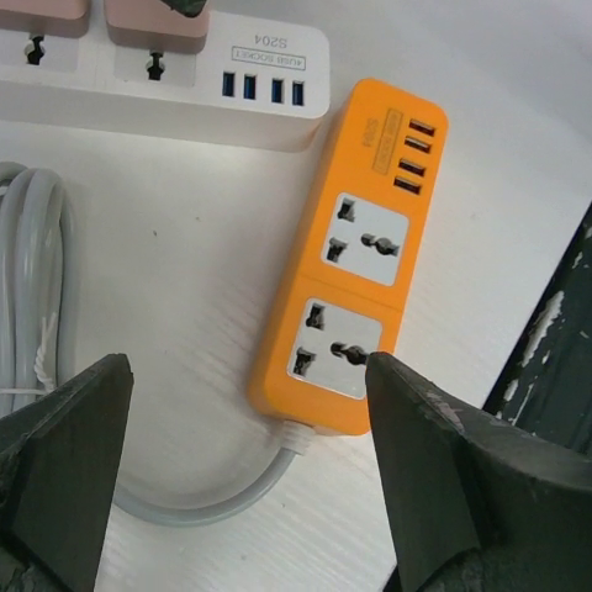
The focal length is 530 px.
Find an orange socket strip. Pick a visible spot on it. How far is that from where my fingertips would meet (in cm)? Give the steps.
Where the fingertips would meet: at (248, 364), depth ≈ 14.9 cm
Orange socket strip: at (339, 305), depth ≈ 21.8 cm
Ahead = object depth − fingertip depth = 21.8 − 14.9 = 6.9 cm
Right of the fingertips ≈ 3.6 cm
Down from the fingertips ≈ -1.6 cm
Total distance = √(ahead² + right² + down²) = √(6.9² + 3.6² + (-1.6)²) = 7.9 cm
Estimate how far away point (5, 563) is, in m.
0.07
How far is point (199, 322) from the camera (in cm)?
23.7
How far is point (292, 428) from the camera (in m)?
0.22
